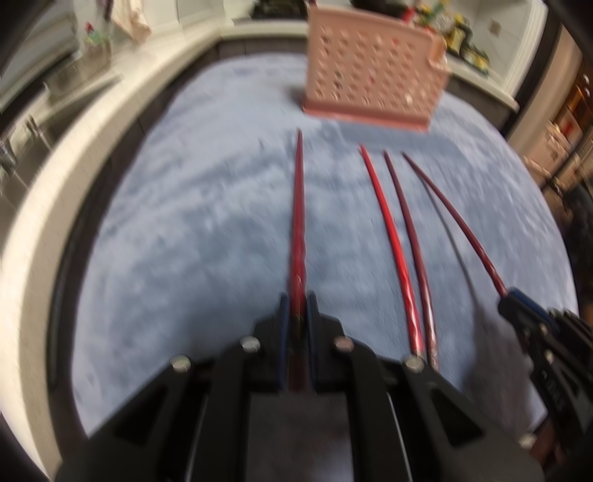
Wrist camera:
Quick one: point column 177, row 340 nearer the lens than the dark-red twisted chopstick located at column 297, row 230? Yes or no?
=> Yes
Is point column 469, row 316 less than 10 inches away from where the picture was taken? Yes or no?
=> Yes
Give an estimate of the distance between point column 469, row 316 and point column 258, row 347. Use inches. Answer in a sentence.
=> In the real scene, point column 469, row 316 and point column 258, row 347 are separated by 7 inches, point to point.
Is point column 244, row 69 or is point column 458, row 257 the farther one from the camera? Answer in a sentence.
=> Comparing point column 458, row 257 and point column 244, row 69, the more distant object is point column 244, row 69.
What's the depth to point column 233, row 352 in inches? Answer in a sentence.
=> The camera sees point column 233, row 352 at a depth of 3 inches.
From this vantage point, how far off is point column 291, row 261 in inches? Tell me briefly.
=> Point column 291, row 261 is at a depth of 6 inches.
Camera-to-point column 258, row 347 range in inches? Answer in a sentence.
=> The range from the camera to point column 258, row 347 is 3 inches.
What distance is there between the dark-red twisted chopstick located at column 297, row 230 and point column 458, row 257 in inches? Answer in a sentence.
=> A straight line from the dark-red twisted chopstick located at column 297, row 230 to point column 458, row 257 would be 6 inches long.
